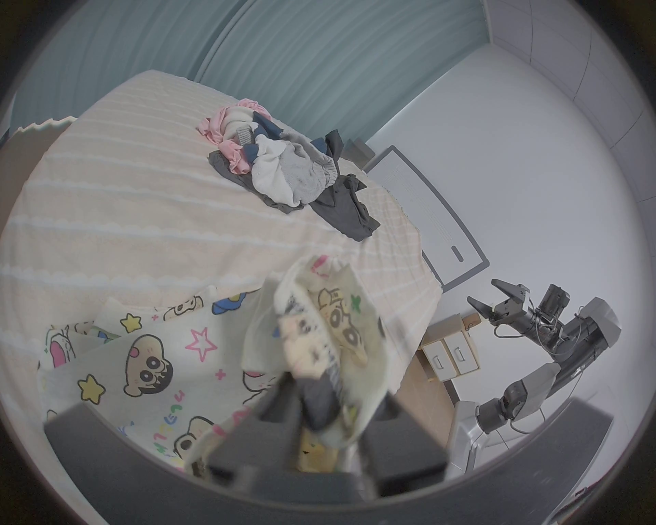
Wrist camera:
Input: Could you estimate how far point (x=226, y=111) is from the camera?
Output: ~335 mm.
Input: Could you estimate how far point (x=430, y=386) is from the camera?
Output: ~1228 mm.
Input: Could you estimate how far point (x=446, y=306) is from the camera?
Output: ~1395 mm.
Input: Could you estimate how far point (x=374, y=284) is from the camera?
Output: ~523 mm.
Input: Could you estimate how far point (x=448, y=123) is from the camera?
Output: ~1218 mm.
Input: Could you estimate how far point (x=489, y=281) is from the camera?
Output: ~1149 mm.
